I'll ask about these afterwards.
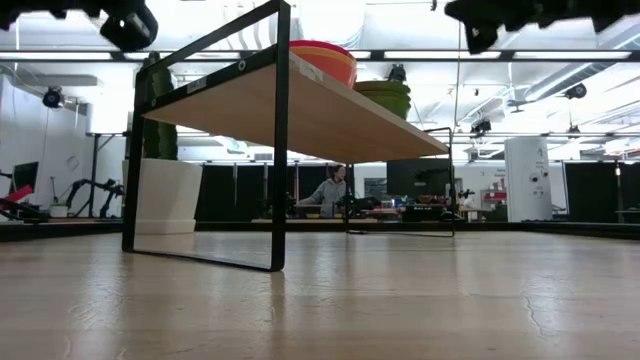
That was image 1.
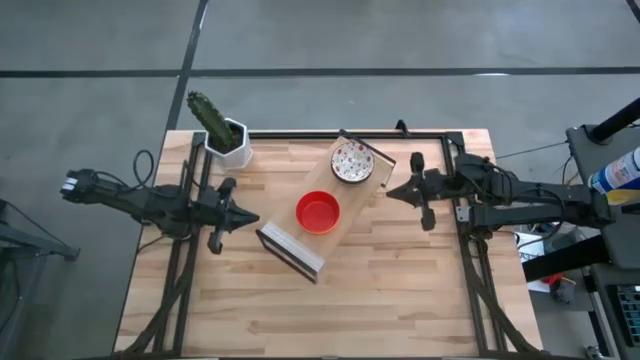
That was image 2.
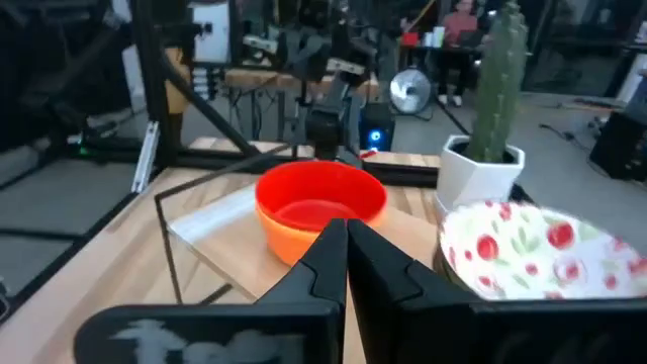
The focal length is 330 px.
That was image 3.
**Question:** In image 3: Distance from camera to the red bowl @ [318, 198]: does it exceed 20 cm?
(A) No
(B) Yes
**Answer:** (B) Yes

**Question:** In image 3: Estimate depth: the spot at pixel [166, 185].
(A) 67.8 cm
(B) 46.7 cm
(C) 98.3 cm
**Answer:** (A) 67.8 cm

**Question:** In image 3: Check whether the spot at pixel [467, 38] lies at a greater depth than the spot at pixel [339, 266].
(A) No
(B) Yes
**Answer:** (B) Yes

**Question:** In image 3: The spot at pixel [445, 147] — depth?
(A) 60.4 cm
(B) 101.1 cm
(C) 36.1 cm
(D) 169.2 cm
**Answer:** (A) 60.4 cm

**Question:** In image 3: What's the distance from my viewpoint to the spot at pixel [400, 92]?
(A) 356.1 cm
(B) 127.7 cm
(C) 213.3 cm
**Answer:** (A) 356.1 cm

